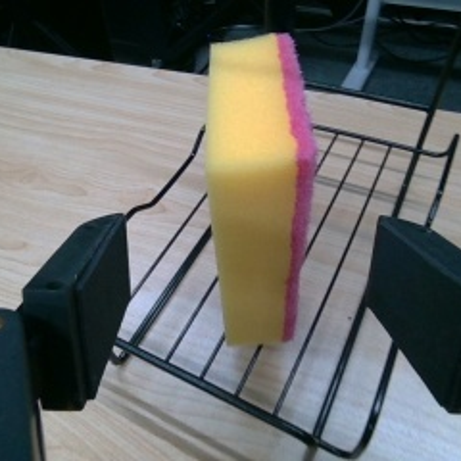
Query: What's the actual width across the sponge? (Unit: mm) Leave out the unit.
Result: 28
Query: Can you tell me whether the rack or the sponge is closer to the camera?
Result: sponge
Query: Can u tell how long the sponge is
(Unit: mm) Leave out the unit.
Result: 122
